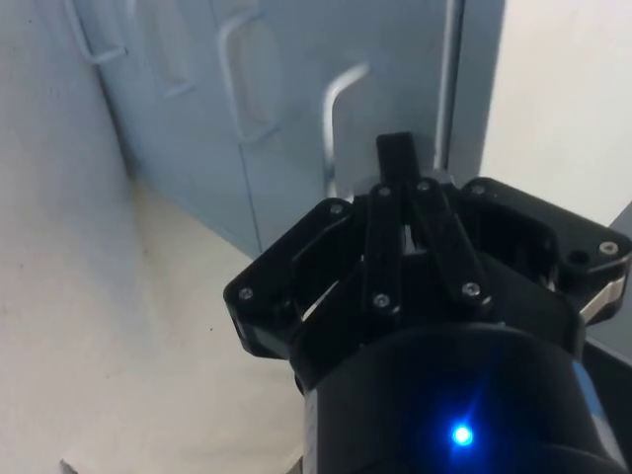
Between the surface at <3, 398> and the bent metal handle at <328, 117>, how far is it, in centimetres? ~44.9 cm
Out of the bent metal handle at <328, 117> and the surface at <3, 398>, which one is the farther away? The surface at <3, 398> is the farther one.
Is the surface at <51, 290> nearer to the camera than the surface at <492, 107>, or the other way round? The surface at <492, 107> is the nearer one.
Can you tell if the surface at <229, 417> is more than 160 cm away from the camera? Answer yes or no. No.
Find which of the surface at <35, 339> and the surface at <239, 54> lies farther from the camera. The surface at <35, 339> sits farther back.
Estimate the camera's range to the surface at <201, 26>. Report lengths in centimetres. 33.0 cm or so.
